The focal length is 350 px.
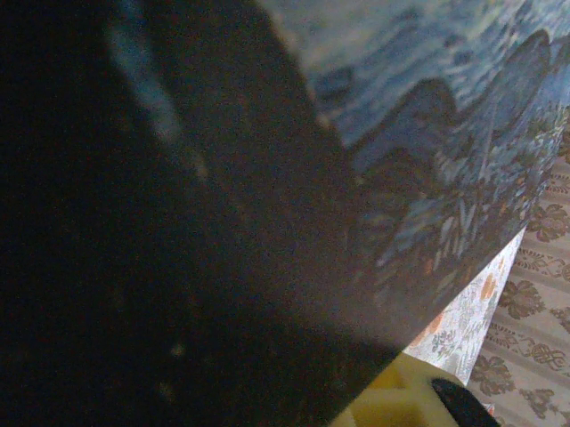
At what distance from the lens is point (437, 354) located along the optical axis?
1.228 ft

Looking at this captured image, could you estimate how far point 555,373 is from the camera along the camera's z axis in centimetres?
54.1

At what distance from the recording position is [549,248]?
0.582 meters

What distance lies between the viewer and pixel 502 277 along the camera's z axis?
0.533 m

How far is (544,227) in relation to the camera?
59.3 centimetres

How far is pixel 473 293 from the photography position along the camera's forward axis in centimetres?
41.3

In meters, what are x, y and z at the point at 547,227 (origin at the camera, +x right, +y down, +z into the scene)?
(0.446, 0.023, 0.590)

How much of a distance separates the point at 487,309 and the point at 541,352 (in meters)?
0.147

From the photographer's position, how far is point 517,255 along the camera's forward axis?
0.607m

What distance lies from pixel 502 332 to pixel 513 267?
11.4cm

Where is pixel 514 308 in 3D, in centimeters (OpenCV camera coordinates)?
(39.0, 16.3, 59.2)

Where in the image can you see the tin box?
(446, 107)

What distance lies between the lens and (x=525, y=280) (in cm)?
59.1
